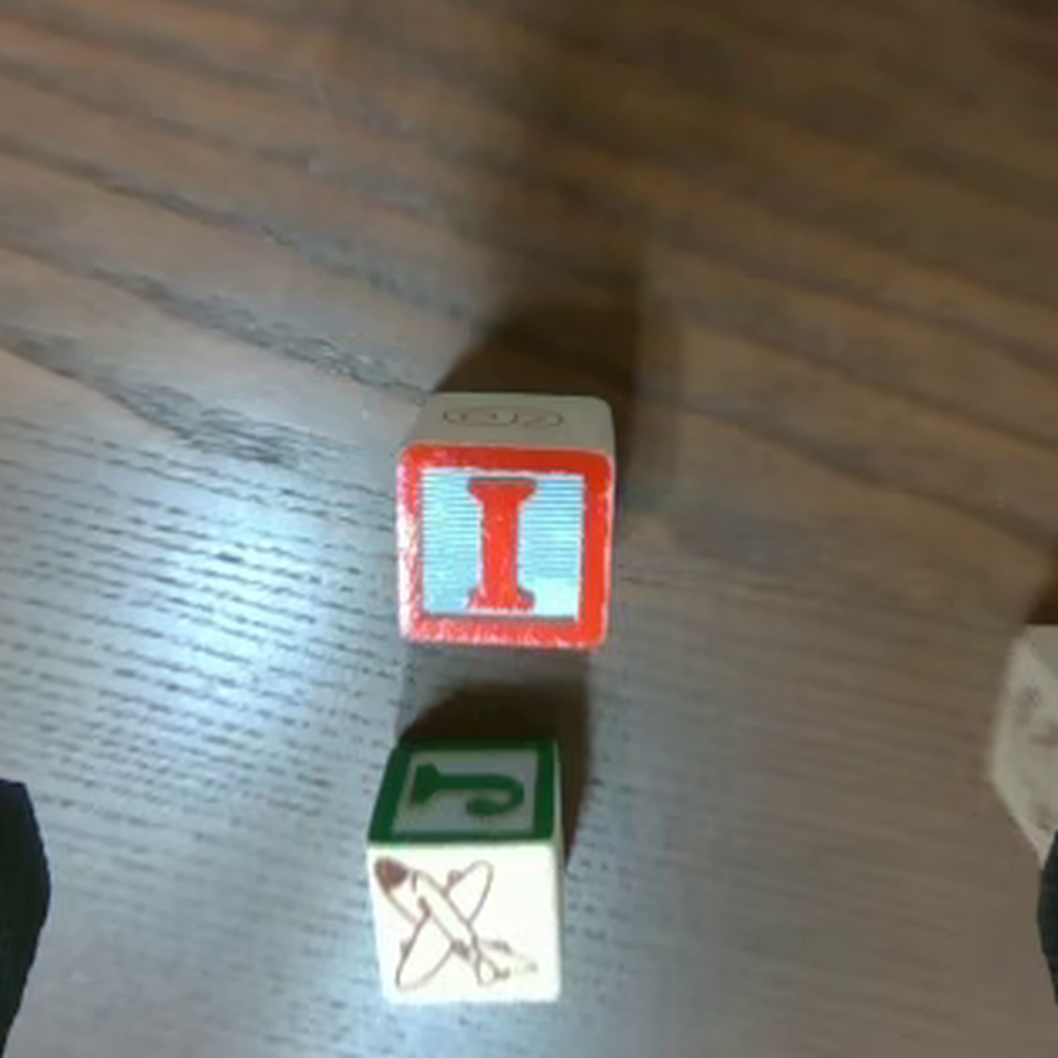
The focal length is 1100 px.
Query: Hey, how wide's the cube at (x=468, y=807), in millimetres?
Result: 30
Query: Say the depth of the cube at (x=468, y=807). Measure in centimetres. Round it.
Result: 18
